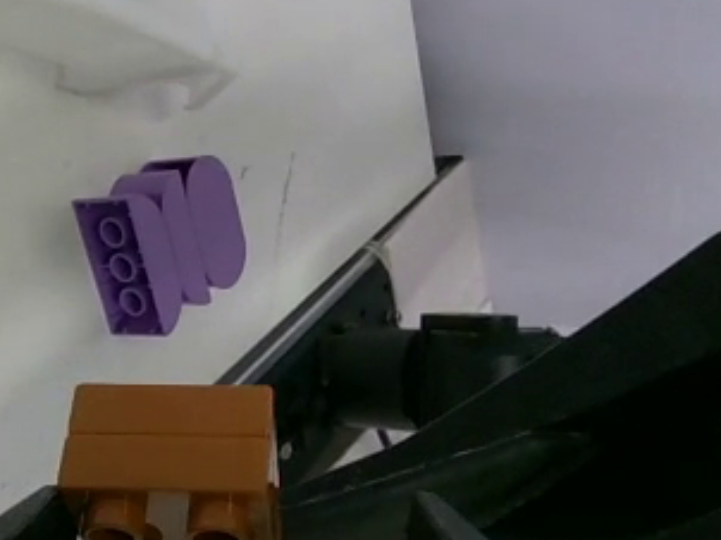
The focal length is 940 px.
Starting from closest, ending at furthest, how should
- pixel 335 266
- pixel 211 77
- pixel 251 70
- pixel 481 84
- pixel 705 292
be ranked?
pixel 705 292, pixel 211 77, pixel 251 70, pixel 335 266, pixel 481 84

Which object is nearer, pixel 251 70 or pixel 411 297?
pixel 251 70

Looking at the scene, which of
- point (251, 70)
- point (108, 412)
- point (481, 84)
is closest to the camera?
point (108, 412)

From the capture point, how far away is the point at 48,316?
379mm

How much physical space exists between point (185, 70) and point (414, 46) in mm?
391

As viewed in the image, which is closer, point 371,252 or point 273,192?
point 273,192

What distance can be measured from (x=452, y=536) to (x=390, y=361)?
0.427 meters

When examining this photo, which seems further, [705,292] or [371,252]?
[371,252]

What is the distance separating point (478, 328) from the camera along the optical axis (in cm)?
51.3

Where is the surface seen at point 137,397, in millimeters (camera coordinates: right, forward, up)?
(-34, 140, -20)

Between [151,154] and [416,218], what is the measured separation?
308 millimetres

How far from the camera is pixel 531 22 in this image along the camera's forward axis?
0.741 m

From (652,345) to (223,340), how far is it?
0.342m

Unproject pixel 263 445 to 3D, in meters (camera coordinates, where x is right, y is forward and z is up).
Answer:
(-0.014, 0.136, -0.026)

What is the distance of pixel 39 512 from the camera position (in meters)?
0.124

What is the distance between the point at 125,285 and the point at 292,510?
0.251 metres

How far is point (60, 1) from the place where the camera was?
0.289m

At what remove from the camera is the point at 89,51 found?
0.355 metres

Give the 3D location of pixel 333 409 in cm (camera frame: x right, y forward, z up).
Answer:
(-1.7, 56.8, -8.6)

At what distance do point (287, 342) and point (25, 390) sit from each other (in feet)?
0.663

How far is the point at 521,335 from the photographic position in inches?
20.04

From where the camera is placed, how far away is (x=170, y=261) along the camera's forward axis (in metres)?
0.404

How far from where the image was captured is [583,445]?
0.602 ft
